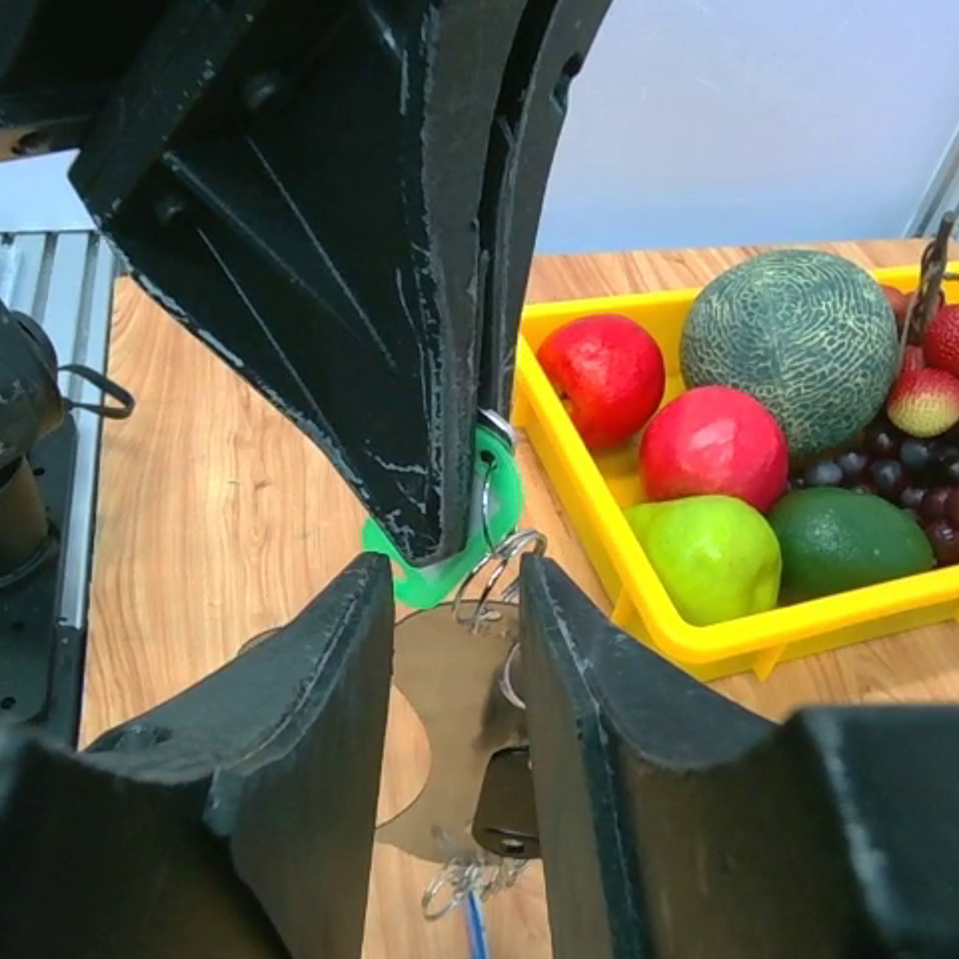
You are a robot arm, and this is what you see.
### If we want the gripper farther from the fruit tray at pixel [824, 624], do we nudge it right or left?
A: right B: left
B

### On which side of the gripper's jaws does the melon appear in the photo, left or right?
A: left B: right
B

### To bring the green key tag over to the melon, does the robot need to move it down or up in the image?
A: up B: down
A

